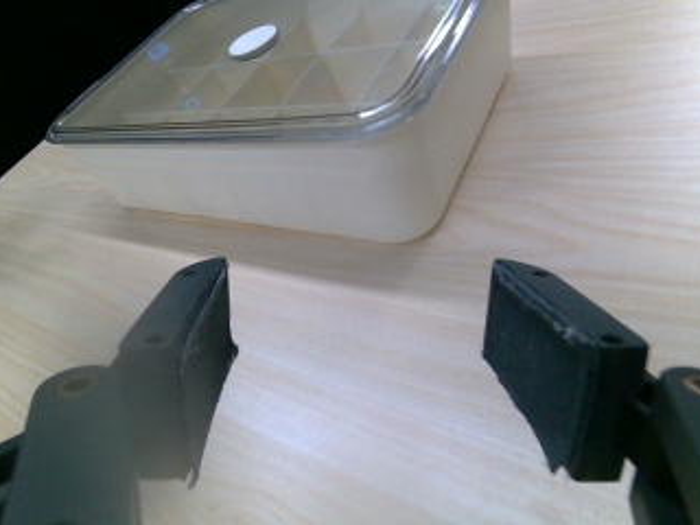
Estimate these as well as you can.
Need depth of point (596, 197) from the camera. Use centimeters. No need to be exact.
I'd estimate 24 cm.
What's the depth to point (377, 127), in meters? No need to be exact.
About 0.19 m.
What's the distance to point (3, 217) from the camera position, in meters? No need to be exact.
Looks like 0.46 m.
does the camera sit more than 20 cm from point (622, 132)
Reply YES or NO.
YES
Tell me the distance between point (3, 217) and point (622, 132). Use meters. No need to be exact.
Around 0.54 m.
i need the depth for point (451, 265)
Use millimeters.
Somewhere near 240 mm.
